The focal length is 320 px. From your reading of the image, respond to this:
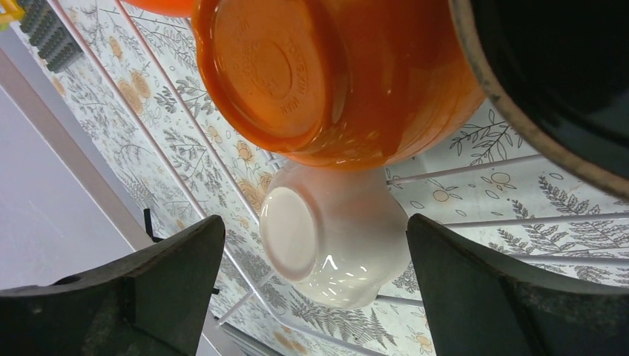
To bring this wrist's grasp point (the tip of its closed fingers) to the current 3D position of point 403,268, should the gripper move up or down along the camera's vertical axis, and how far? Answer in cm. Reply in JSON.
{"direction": "down", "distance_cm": 2.4}

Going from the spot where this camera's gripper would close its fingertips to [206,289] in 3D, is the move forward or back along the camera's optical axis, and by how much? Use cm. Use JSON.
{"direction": "back", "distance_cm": 2.5}

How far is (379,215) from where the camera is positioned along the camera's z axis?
0.495ft

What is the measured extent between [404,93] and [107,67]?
370 millimetres

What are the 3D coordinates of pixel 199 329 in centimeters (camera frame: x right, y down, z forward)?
(-4.4, 5.4, 11.7)

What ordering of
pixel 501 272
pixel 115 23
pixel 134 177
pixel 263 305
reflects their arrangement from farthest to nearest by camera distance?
1. pixel 134 177
2. pixel 263 305
3. pixel 115 23
4. pixel 501 272

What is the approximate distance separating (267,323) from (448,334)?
1.474ft

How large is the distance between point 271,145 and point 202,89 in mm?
180

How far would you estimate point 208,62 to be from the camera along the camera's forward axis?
0.11m

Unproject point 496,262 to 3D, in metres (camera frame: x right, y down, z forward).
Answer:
(0.049, 0.022, 0.088)

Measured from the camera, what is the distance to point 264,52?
0.09m

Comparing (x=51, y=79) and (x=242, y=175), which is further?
(x=51, y=79)

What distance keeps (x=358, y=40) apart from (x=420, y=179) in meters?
0.12

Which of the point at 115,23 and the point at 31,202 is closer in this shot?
the point at 115,23

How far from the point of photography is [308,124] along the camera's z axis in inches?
3.74

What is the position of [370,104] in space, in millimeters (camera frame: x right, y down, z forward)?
(15, -22, 91)

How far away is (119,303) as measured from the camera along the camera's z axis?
71 millimetres

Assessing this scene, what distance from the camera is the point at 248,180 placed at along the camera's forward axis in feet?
0.98

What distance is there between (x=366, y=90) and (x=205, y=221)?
8.3cm

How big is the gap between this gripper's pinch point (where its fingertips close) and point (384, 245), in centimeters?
3.4

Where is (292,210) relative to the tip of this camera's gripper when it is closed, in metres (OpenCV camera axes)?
(-0.012, -0.004, 0.013)

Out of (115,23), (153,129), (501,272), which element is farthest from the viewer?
(153,129)

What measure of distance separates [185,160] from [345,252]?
10.49 inches

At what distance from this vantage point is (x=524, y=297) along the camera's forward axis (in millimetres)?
65

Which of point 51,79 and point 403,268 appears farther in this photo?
point 51,79

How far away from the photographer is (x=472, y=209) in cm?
17.3

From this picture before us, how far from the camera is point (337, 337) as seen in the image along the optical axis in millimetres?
372
